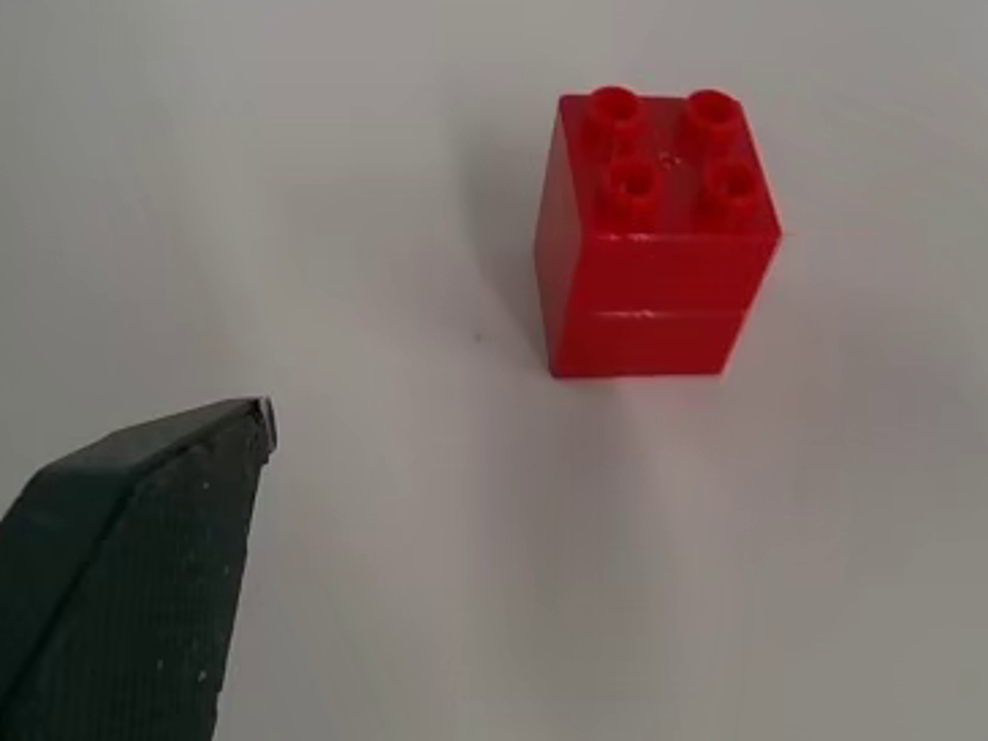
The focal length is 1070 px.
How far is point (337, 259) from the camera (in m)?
0.198
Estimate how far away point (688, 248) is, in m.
0.161
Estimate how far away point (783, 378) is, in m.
0.195
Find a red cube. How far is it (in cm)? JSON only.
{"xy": [655, 245], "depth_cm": 15.9}
